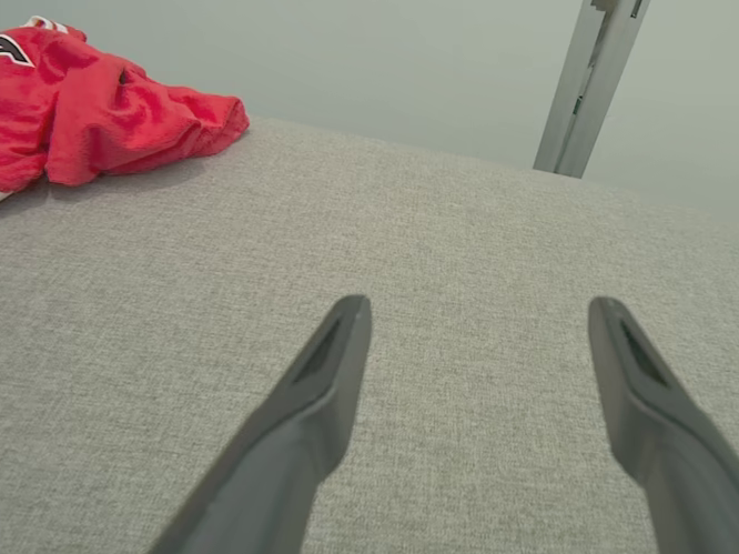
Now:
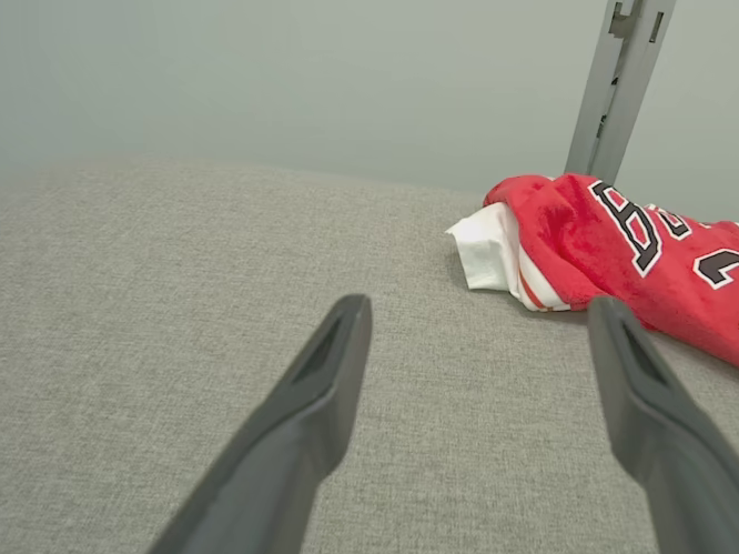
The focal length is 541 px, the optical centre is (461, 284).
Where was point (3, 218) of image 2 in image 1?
out of view
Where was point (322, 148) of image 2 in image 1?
[298, 104]
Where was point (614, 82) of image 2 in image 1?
[592, 59]
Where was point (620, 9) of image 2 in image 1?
out of view
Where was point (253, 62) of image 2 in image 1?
[230, 11]
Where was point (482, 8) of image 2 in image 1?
out of view
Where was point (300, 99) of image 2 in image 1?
[277, 52]
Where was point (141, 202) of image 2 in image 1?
hidden
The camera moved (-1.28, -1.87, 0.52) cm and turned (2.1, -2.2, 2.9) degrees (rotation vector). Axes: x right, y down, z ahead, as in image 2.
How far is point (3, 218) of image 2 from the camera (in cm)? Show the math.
Same point in image 1: out of view, so can't triangulate
Depth ≈ 32.4 cm
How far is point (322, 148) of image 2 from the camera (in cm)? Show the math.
Same point in image 1: (298, 104)
Lens distortion: small
With the camera's turn undone = (298, 104) rotated by (-2.1, 2.2, -2.9) degrees = (314, 135)
Disparity in y = 135 - 148 = -13 px
Pixels from centre = 135 - 284 = -149 px
Depth = (focal length · move down - pixels from centre · move ahead) / disparity = (541 · (-1.87) - (-149) · 0.52) / (-13) = (-1011.67 - (-77.48)) / (-13) = -934.19 / (-13) = 71.9 cm
